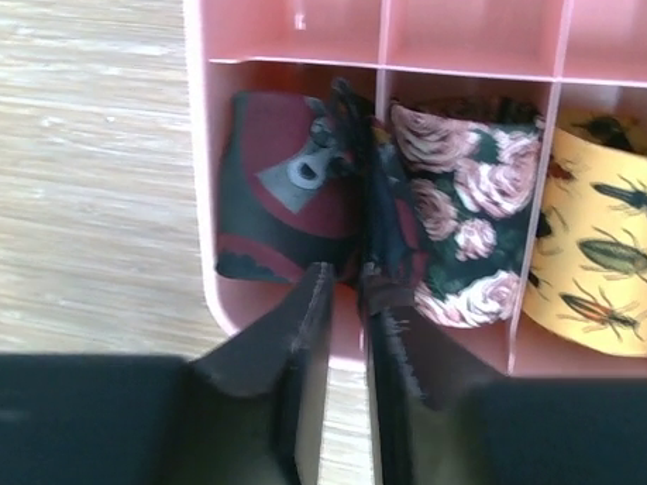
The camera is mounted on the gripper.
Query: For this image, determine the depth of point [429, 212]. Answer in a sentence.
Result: The z-distance from the camera to point [429, 212] is 19.0 centimetres.
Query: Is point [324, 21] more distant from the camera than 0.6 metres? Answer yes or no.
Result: No.
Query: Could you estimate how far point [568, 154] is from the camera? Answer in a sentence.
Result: Point [568, 154] is at a depth of 18.8 centimetres.
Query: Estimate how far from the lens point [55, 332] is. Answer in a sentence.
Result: The range from the camera to point [55, 332] is 37.8 centimetres.
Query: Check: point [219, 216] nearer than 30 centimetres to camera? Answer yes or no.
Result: Yes.
